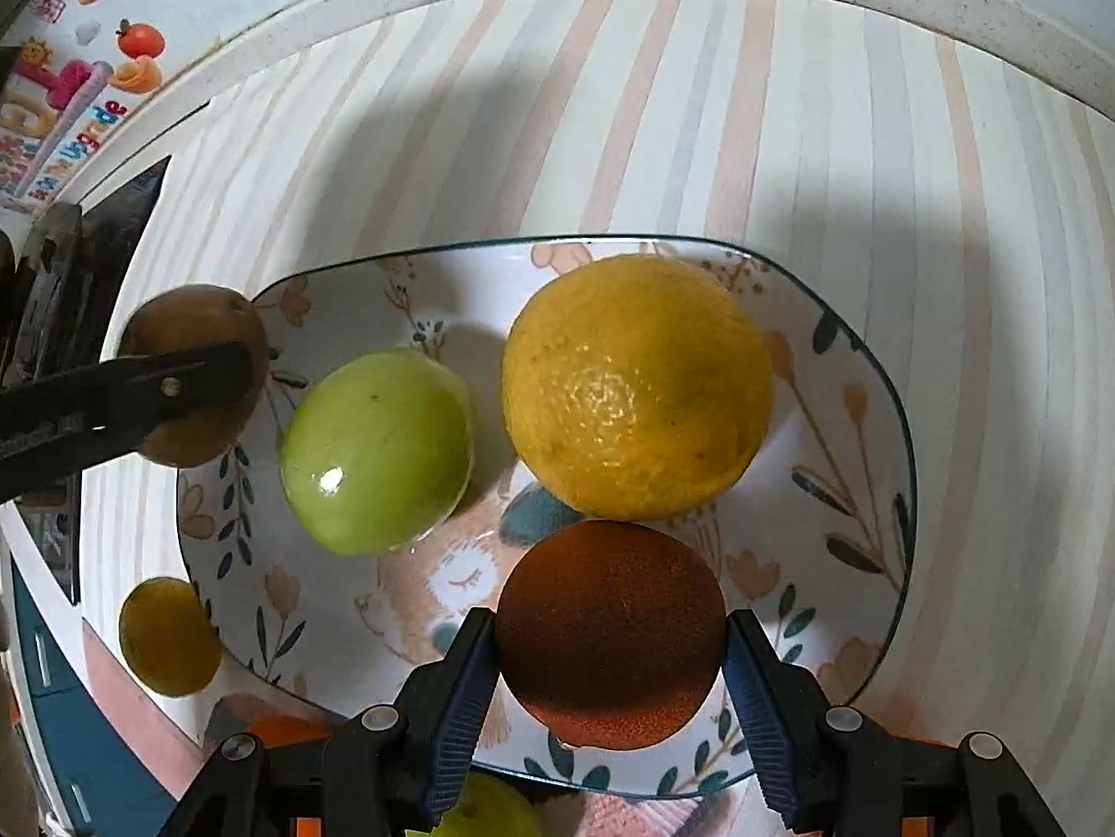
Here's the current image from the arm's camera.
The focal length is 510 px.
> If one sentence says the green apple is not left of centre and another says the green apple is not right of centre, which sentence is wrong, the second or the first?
The first
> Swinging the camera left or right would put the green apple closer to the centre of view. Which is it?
Left
